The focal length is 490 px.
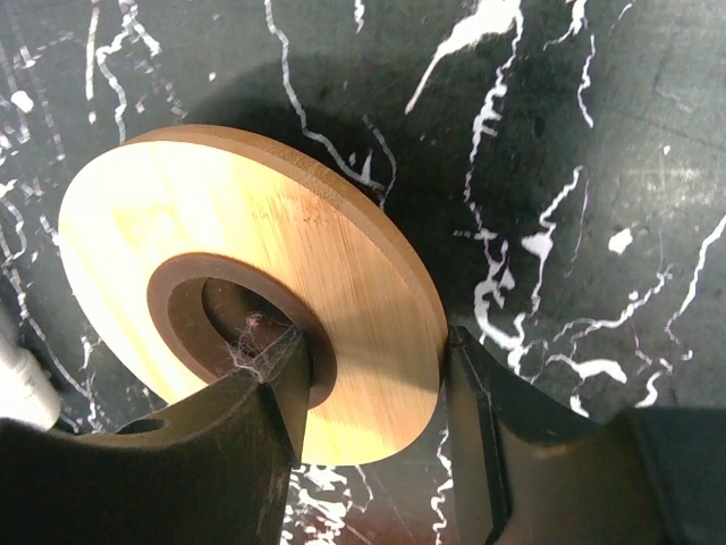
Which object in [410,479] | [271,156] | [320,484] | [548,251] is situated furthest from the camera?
[320,484]

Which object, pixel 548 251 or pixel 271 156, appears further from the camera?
pixel 548 251

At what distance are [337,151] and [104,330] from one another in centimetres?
9.9

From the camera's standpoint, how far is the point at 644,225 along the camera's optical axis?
11.9 cm

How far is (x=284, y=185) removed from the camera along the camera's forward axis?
0.107m

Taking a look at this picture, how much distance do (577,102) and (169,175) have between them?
9.5 centimetres

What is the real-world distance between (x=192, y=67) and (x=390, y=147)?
59 millimetres

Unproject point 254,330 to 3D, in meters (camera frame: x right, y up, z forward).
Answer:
(-0.035, -0.019, 0.162)

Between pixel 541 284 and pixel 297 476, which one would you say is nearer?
pixel 541 284

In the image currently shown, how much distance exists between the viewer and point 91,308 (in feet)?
0.534

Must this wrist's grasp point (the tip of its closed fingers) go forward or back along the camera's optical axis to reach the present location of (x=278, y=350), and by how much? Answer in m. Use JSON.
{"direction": "back", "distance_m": 0.028}

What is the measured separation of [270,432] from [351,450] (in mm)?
70

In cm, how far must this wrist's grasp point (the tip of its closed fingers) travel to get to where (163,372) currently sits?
7.7

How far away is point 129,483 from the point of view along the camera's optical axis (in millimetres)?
51

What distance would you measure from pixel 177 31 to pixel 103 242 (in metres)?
0.060

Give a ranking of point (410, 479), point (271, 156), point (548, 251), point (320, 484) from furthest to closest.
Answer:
1. point (320, 484)
2. point (410, 479)
3. point (548, 251)
4. point (271, 156)

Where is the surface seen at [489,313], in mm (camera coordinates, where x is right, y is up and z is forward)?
(40, -13, 153)

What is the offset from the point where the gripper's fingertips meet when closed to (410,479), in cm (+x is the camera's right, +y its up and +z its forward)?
(1.7, -7.7, 7.7)

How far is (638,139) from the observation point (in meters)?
0.108

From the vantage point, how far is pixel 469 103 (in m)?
0.117

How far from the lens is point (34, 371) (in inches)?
10.58

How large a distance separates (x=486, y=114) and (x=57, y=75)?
0.427 feet

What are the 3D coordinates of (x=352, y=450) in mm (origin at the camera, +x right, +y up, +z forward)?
(-3, -58, 161)

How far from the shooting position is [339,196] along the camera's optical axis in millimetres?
107

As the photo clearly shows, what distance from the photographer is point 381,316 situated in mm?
121

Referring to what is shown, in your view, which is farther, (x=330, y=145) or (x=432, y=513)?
(x=432, y=513)

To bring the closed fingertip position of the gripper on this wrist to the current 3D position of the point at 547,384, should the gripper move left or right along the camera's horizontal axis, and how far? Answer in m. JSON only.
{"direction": "right", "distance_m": 0.058}
